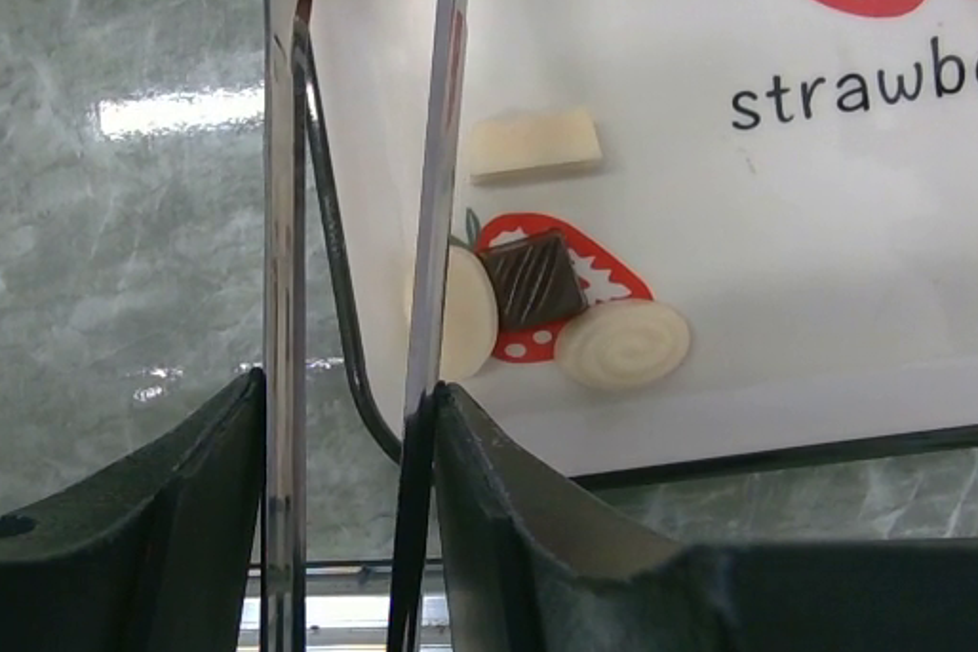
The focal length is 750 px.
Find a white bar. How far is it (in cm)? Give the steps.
Location: (535, 145)
Edges: (468, 152), (596, 134)
Apparent size = √((596 - 468)² + (152 - 134)²) = 129 px
Physical size ≈ 3.5 cm
Distance = focal length · physical size / apparent size = 750 · 3.5 / 129 = 20.3 cm
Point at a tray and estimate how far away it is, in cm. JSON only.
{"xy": [840, 282], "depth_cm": 21.9}
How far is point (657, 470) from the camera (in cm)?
22.0
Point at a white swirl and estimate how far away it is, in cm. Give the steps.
Location: (625, 345)
Edges: (556, 354), (692, 337)
Apparent size = √((692 - 556)² + (354 - 337)²) = 137 px
Physical size ≈ 4.0 cm
Distance = focal length · physical size / apparent size = 750 · 4.0 / 137 = 21.9 cm
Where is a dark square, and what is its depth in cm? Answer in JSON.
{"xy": [533, 276], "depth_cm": 21.5}
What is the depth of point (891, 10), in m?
0.21
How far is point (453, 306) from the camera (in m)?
0.21
